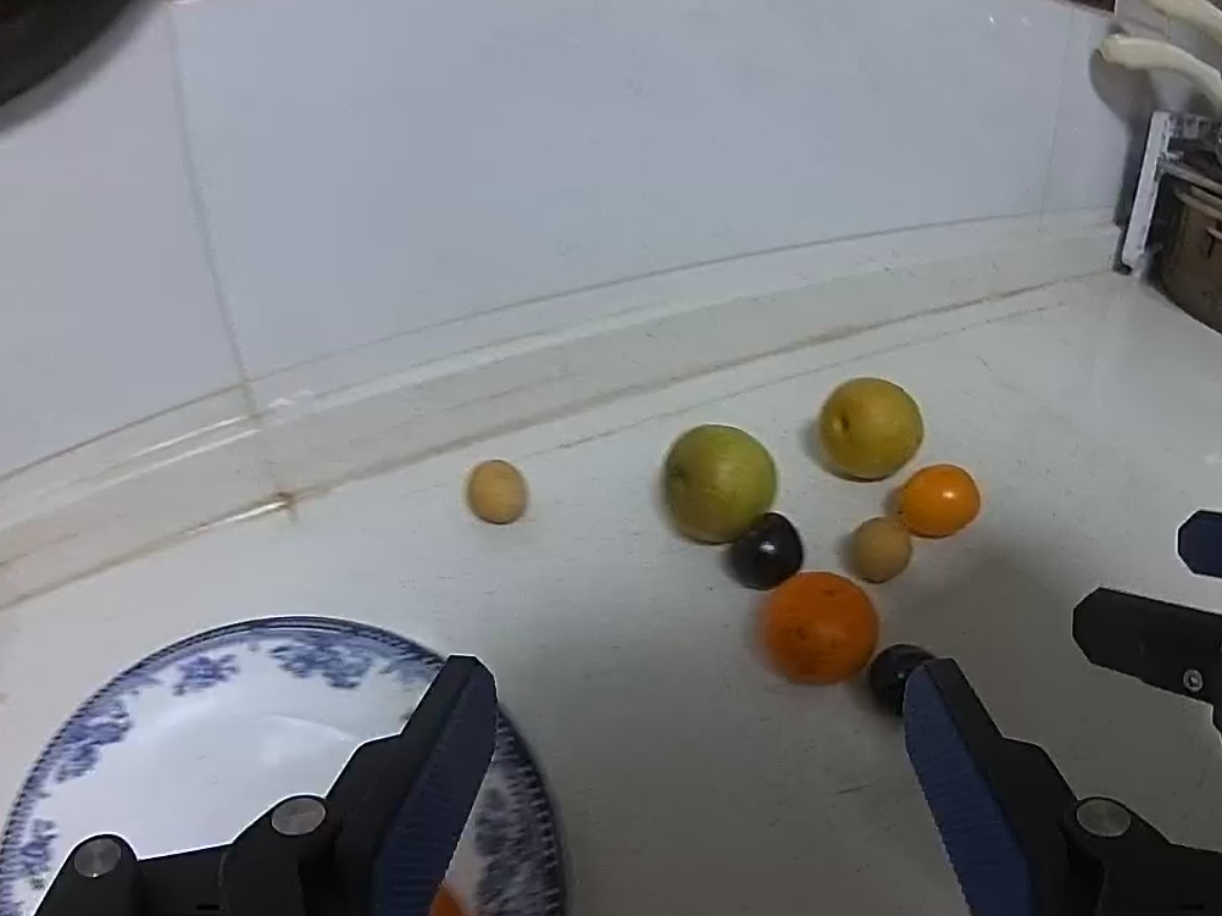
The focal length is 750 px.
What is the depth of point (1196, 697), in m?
0.116
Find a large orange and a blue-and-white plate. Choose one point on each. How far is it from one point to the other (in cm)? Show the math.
Large orange: pixel (820, 626), depth: about 24.5 cm
Blue-and-white plate: pixel (237, 719), depth: about 22.8 cm
Difference across the image: about 21.5 cm
Depth difference = 24.5 - 22.8 = 1.7 cm
Straight-line distance = sqrt(difference across the image^2 + depth difference^2) = sqrt(21.5^2 + 1.7^2) = 21.6 cm
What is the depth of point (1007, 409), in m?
0.416
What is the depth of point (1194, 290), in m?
0.547
